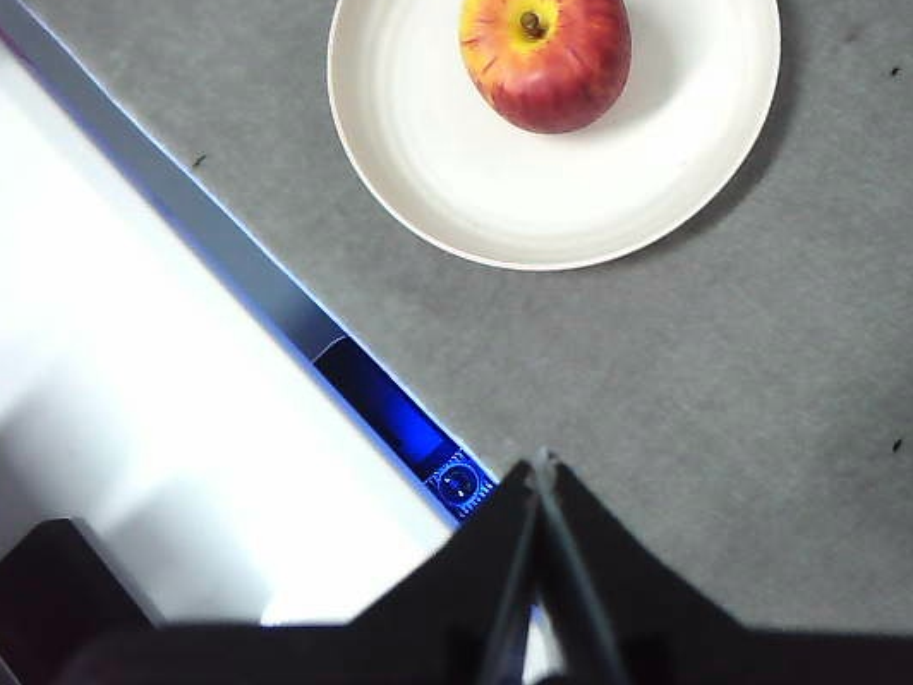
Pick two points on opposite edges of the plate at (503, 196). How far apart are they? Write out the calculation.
True size ≈ 19.9 cm
Opposite edges: (330, 93), (773, 93)
Apparent size = 773 − 330 = 443 px
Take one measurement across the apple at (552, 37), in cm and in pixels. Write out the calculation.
True size ≈ 6.8 cm
Opposite edges: (462, 51), (629, 27)
Apparent size = √((629 − 462)² + (51 − 27)²) = 169 px
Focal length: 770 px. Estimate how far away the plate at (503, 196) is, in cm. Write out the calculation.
Depth = focal length × true size ÷ apparent size = 770 × 19.9 ÷ 443 = 34.6 cm
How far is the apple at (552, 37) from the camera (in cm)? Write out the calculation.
Depth = focal length × true size ÷ apparent size = 770 × 6.8 ÷ 169 = 31.0 cm
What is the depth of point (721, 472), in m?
0.333
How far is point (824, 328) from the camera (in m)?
0.335
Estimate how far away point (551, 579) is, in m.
0.108
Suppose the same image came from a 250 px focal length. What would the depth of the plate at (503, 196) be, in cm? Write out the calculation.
Depth = focal length × true size ÷ apparent size = 250 × 19.9 ÷ 443 = 11.2 cm
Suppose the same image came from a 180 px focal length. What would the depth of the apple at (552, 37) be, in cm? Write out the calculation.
Depth = focal length × true size ÷ apparent size = 180 × 6.8 ÷ 169 = 7.2 cm
